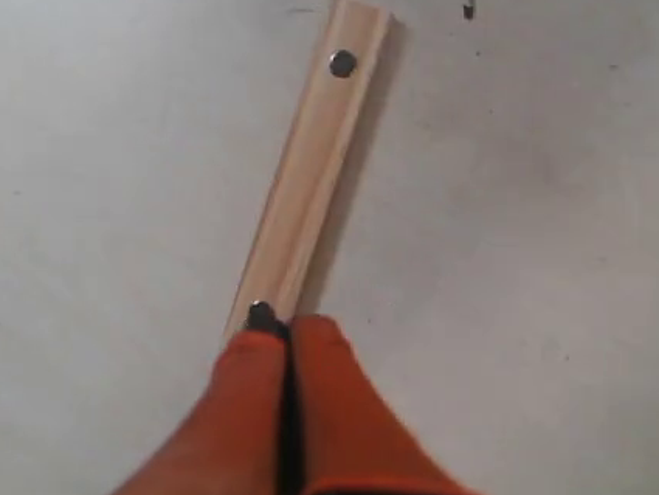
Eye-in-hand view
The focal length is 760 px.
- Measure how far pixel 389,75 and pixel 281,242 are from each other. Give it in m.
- About 0.057 metres
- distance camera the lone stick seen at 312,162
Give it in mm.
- About 214 millimetres
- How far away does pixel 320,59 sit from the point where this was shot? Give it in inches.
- About 8.4 inches
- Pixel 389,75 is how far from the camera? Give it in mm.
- About 214 millimetres
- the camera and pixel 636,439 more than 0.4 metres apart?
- No
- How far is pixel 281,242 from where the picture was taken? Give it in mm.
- About 217 millimetres
